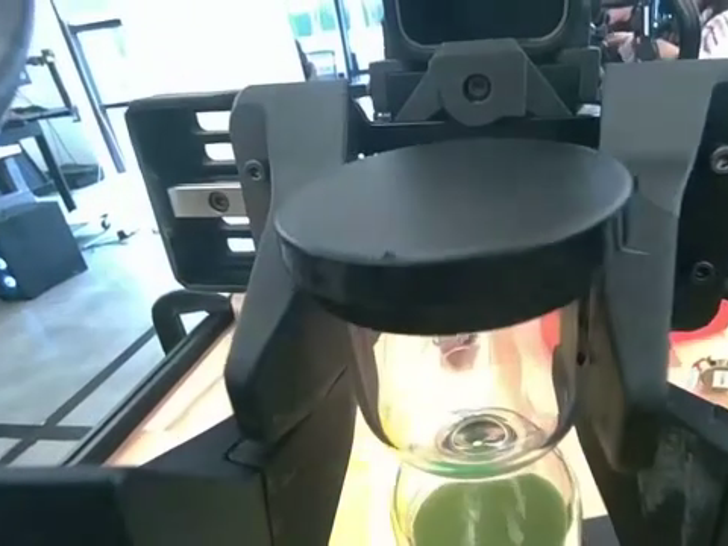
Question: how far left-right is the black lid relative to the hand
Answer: 0.6 cm to the left

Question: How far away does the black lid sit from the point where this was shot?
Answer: 6.4 cm

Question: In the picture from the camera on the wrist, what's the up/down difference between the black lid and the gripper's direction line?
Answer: 3.9 cm up

